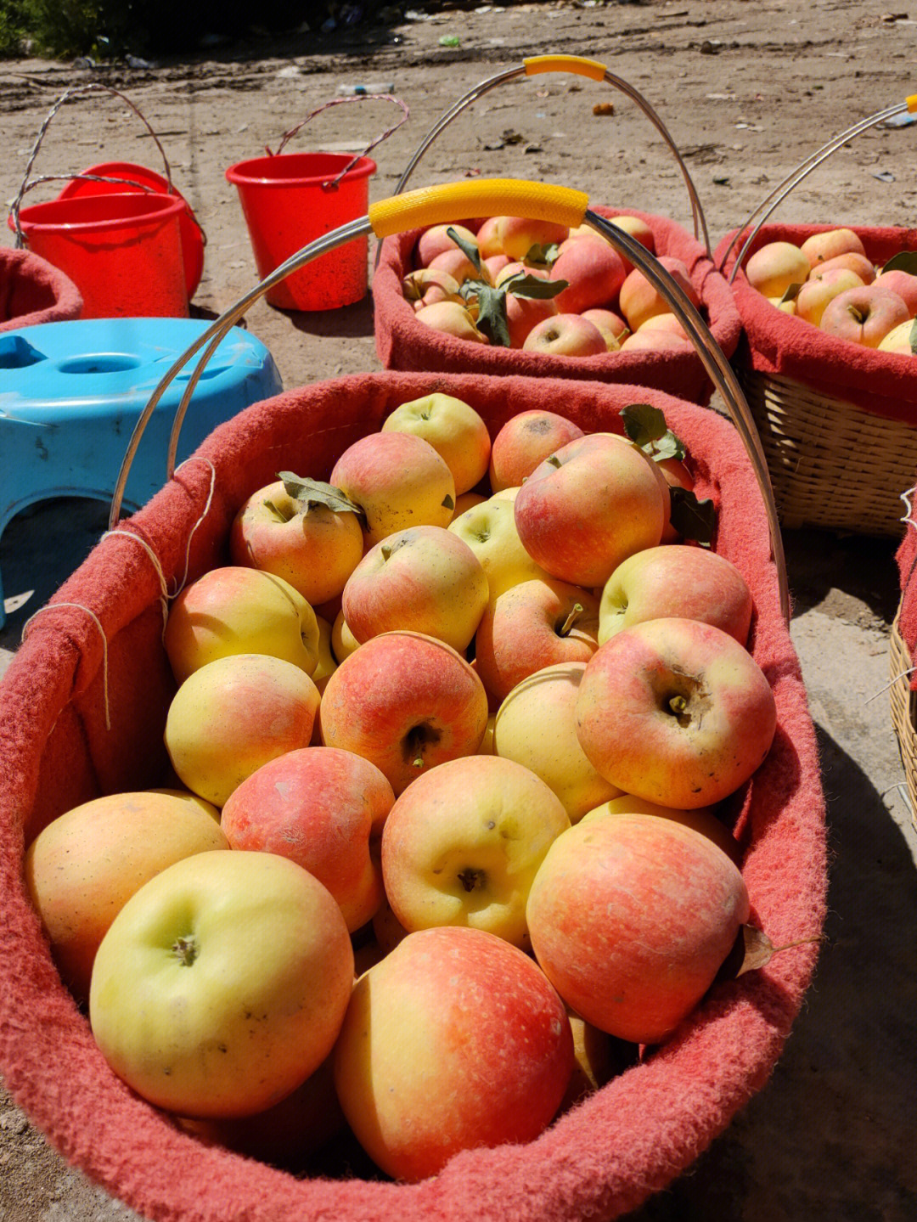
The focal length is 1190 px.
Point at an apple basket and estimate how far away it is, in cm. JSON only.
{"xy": [599, 367], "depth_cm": 88.0}
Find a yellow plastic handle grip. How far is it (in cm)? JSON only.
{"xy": [476, 205], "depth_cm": 57.3}
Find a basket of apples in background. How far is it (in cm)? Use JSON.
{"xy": [548, 303], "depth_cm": 102.5}
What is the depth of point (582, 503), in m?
0.618
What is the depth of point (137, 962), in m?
0.434
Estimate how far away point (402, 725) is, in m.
0.566
